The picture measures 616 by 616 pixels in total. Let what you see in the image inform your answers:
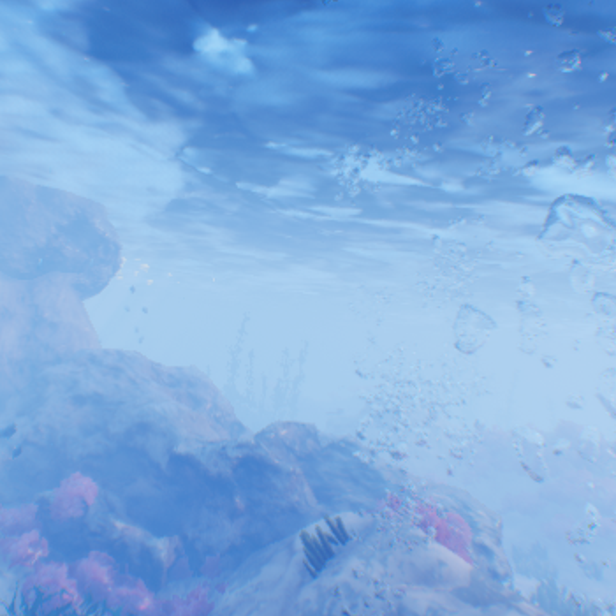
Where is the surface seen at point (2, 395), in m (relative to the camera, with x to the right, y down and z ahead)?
(-12.61, 3.58, 21.73)

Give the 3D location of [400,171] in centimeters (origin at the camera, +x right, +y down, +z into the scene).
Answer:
(290, -458, 1912)

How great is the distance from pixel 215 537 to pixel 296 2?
1252cm

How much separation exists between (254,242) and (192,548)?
72.1ft

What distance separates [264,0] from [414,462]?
87.3ft

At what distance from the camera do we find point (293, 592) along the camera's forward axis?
1122 cm

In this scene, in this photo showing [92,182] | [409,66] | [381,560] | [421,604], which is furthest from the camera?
[92,182]

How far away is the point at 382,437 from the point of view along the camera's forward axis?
33.8 m

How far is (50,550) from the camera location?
13573mm

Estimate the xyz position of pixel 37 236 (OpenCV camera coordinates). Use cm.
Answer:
(-1226, -324, 2373)

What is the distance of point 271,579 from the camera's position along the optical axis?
12.2 meters

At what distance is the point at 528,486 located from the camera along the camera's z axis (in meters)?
29.8

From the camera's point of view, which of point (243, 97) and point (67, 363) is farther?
point (67, 363)

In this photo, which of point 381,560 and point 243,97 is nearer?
point 381,560

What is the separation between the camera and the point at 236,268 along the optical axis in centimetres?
4667

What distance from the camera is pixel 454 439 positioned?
111 ft

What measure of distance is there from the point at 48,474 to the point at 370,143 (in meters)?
14.2

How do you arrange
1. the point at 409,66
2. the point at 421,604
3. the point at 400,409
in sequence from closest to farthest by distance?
the point at 421,604
the point at 409,66
the point at 400,409

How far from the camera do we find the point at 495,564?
1546 cm

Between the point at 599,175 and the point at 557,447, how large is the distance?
18496mm

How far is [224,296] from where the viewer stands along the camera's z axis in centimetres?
7605

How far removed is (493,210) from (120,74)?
15.2m

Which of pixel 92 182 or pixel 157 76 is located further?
pixel 92 182
